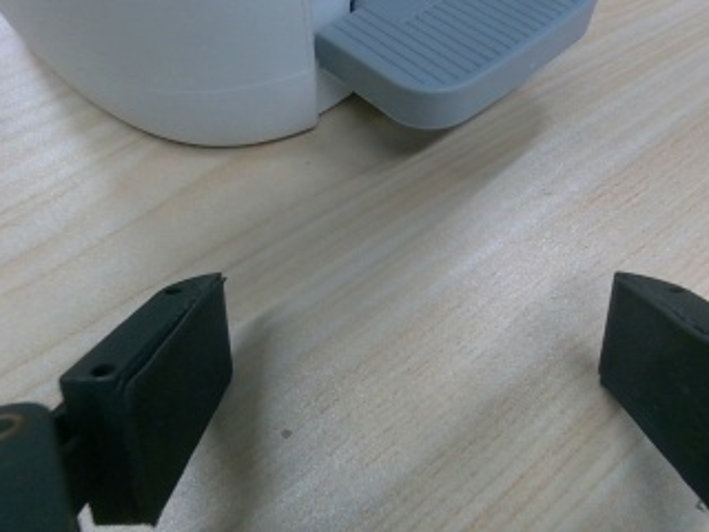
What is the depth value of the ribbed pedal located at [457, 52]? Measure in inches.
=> 4.4 inches.
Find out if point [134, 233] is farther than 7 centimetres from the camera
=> Yes.
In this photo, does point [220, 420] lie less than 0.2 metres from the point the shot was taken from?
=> Yes.
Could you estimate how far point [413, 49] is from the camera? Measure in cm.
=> 11.2 centimetres.
